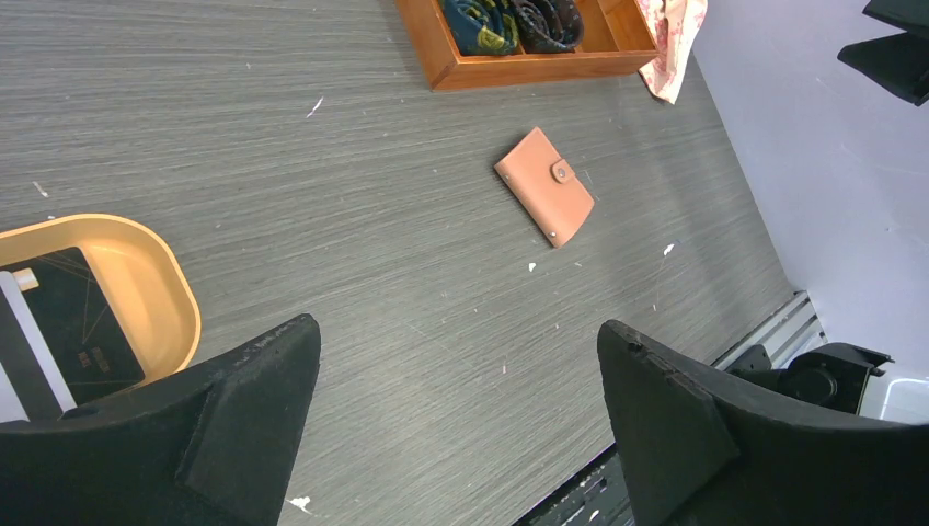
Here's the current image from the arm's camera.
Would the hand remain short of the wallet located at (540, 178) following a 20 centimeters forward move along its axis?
Yes.
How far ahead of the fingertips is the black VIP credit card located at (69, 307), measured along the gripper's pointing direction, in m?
The black VIP credit card located at (69, 307): 0.063 meters.
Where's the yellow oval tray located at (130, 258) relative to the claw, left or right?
My answer: left.
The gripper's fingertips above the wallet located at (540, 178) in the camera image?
No.
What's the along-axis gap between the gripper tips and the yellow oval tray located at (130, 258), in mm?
Approximately 100 millimeters.
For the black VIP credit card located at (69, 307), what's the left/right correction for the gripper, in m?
0.211 meters to the left or so.
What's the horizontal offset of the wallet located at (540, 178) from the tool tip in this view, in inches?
Roughly 3.1 inches to the right for the wallet located at (540, 178).
